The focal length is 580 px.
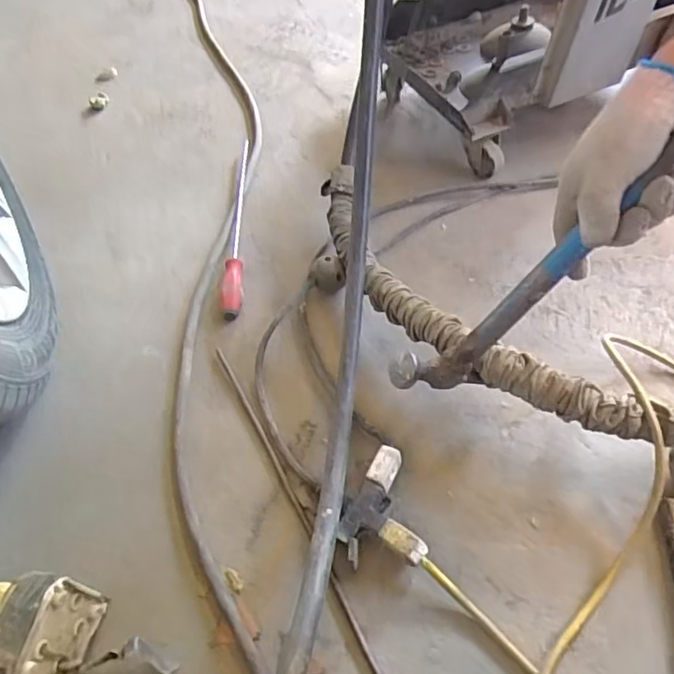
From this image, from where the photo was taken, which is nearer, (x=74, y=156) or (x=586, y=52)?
(x=586, y=52)

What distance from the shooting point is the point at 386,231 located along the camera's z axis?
2.595 feet

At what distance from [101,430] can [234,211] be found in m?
0.372

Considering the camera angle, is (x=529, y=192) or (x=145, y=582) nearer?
(x=145, y=582)

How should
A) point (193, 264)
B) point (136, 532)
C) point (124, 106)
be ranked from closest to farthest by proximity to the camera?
1. point (136, 532)
2. point (193, 264)
3. point (124, 106)

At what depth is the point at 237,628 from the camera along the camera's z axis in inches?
19.26

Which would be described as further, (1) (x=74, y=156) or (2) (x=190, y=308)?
(1) (x=74, y=156)

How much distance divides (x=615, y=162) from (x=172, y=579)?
18.99 inches

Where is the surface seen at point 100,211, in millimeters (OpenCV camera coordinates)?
(-357, -189, 870)

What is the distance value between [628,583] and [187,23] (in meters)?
1.354

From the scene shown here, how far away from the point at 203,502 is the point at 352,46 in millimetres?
1070

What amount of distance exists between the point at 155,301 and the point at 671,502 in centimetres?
61.0

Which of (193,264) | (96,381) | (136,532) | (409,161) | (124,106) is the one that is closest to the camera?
(136,532)

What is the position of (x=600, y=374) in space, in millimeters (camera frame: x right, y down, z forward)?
(282, 40, 619)

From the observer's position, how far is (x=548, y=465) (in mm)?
558

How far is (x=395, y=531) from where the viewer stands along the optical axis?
49.6 cm

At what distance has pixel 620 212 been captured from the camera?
1.294 feet

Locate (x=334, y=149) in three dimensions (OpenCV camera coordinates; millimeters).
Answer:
(-3, -288, 888)

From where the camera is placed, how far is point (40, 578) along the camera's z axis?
45.9 cm

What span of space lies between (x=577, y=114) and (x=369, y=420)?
62.2 centimetres

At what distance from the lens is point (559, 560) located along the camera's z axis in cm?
49.9

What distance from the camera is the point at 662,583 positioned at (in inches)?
18.63

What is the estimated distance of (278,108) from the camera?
1.073 metres
